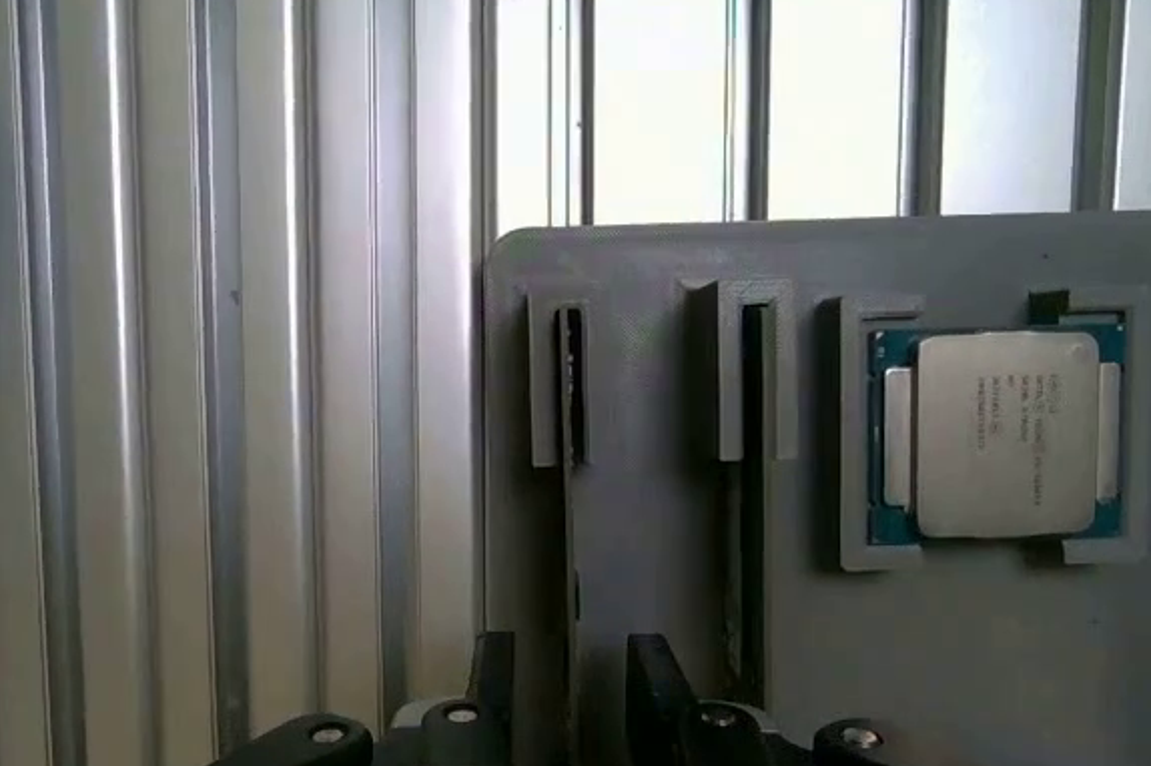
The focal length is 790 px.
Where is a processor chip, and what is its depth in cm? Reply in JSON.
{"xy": [1005, 402], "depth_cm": 15.9}
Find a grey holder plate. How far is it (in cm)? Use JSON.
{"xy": [716, 484], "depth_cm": 17.5}
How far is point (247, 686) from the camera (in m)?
0.187
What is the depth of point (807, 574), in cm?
17.6
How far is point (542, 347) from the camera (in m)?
0.152
